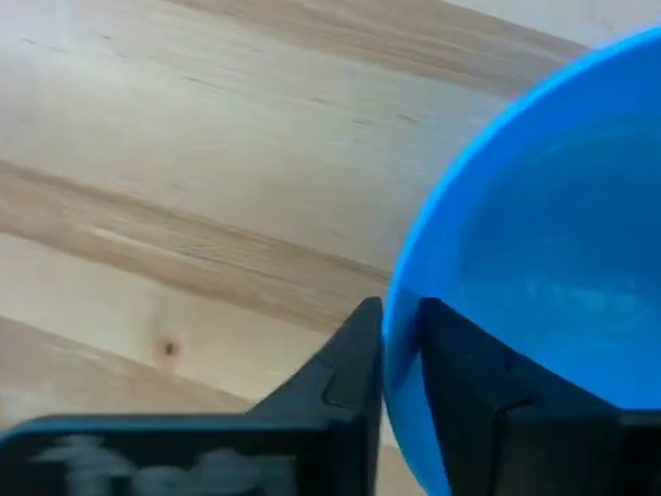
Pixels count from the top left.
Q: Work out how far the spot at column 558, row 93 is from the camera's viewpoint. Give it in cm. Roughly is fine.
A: 9 centimetres.
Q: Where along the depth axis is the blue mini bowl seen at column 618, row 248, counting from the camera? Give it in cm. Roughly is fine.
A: 11 centimetres.
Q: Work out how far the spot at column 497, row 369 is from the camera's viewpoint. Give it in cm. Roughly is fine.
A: 7 centimetres.
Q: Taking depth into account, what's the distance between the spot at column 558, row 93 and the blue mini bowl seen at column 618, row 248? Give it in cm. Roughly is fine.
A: 5 centimetres.
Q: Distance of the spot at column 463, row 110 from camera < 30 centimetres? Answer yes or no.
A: Yes.
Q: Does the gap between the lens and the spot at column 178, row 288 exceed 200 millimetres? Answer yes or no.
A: No.
